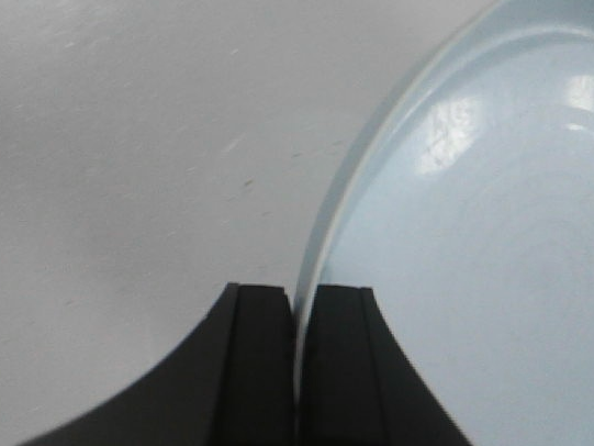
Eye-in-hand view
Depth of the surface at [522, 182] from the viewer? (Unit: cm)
It's about 14.5 centimetres away.

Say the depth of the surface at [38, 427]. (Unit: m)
0.230 metres or so.

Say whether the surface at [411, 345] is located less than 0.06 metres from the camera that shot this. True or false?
False

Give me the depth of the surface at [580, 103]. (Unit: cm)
About 14.6 centimetres.

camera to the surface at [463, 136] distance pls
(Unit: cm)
Estimated at 13.6 centimetres.

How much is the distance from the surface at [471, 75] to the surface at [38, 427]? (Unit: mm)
The distance is about 217 millimetres.

